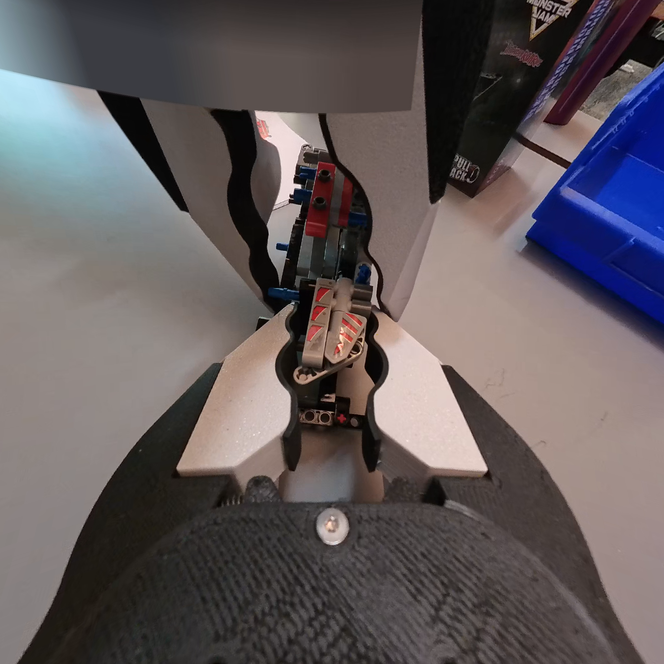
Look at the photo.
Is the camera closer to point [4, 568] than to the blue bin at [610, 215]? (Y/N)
Y.
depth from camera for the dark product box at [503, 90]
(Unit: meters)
Looking through the camera, the dark product box at [503, 90] is about 0.213 m away.
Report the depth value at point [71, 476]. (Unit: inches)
From the viewpoint of this photo, point [71, 476] is 5.2 in away.
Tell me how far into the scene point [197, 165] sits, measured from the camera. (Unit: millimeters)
Seen from the camera, point [197, 165] lies at a depth of 91 mm.
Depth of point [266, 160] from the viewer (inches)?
From the lens, point [266, 160] is about 5.0 in away.
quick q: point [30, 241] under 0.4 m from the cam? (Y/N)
Y.
